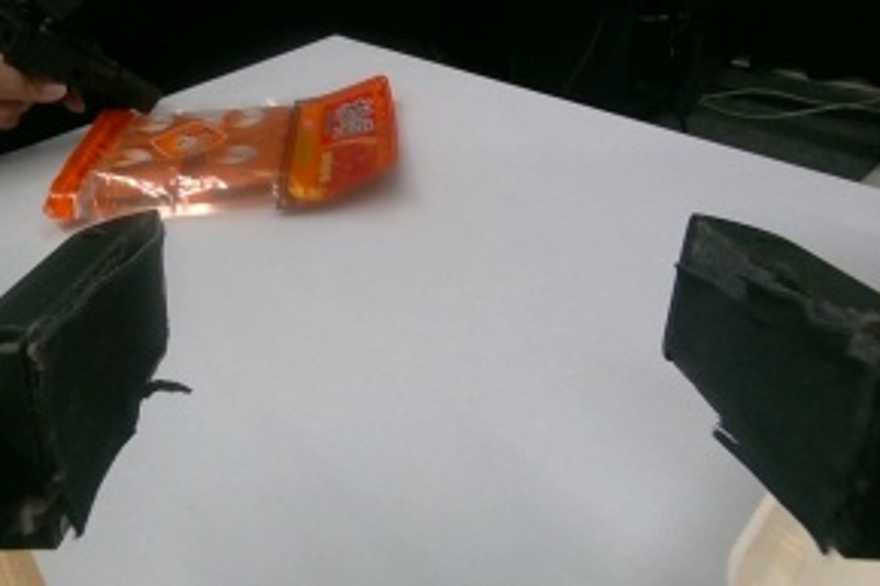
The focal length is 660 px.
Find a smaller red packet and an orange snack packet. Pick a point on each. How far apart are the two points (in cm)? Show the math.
Smaller red packet: at (347, 138), depth ≈ 51.5 cm
Orange snack packet: at (177, 156), depth ≈ 51.3 cm
Difference in the image plane ≈ 13.3 cm
Depth difference = 51.5 − 51.3 = 0.2 cm
Straight-line distance = √(difference in the image plane² + depth difference²) = √(13.3² + 0.2²) = 13.3 cm
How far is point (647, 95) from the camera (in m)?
1.782
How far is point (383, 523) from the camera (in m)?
0.262
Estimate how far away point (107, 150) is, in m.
0.534
